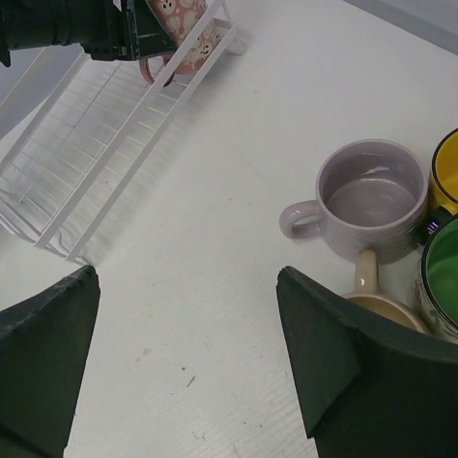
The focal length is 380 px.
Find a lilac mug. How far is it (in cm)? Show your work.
Position in the image: (369, 207)
Edge pixels: (339, 254), (382, 140)
Size in the image = √((382 − 339)² + (254 − 140)²) = 122 px
True size ≈ 11.7 cm
Distance from the camera = focal length × true size ÷ size in the image = 380 × 11.7 ÷ 122 = 36.4 cm
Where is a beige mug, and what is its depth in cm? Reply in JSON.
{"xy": [367, 297], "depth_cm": 29.4}
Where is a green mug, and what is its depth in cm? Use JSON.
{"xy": [457, 277], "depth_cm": 34.4}
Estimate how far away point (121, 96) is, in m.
0.649
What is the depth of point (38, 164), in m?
0.672
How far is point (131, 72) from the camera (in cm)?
66.2
